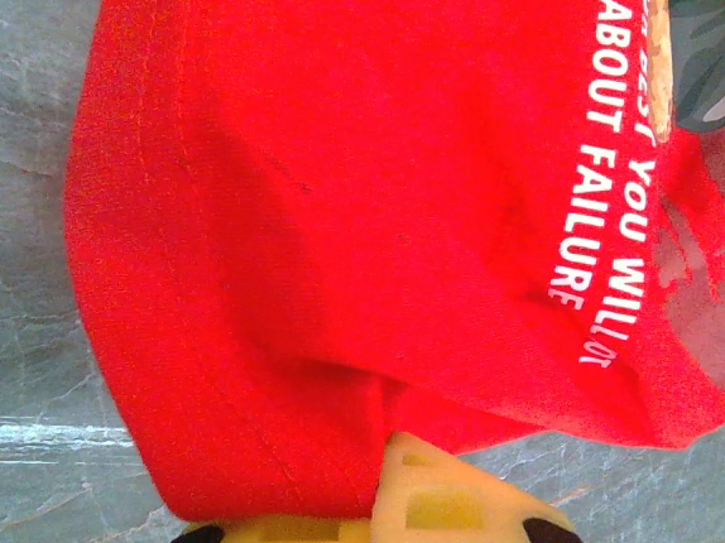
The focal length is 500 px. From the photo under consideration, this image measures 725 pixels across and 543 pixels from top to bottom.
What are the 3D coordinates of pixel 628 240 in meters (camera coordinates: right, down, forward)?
(0.068, -0.008, 0.127)

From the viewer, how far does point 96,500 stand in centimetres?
13.0

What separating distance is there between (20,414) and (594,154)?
15.2 centimetres

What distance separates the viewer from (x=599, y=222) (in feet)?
0.41

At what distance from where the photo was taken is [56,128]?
0.11 m

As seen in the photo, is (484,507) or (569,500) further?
(569,500)

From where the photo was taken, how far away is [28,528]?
0.406 feet

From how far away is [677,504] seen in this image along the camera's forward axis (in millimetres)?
273

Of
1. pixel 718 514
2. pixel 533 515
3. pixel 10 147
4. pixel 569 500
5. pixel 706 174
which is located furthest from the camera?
pixel 718 514

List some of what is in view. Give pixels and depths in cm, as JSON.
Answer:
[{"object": "white lettering", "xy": [608, 203], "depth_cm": 12.4}]

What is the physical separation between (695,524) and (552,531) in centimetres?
31.1

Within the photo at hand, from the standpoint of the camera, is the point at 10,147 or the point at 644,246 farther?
the point at 644,246

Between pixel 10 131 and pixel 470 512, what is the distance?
11.5cm

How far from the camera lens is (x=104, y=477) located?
0.13 m

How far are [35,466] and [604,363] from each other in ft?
0.50

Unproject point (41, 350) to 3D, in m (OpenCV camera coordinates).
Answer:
(-0.076, 0.019, 0.116)

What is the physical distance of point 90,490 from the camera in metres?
0.13

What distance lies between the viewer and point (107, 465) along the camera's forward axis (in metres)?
0.13
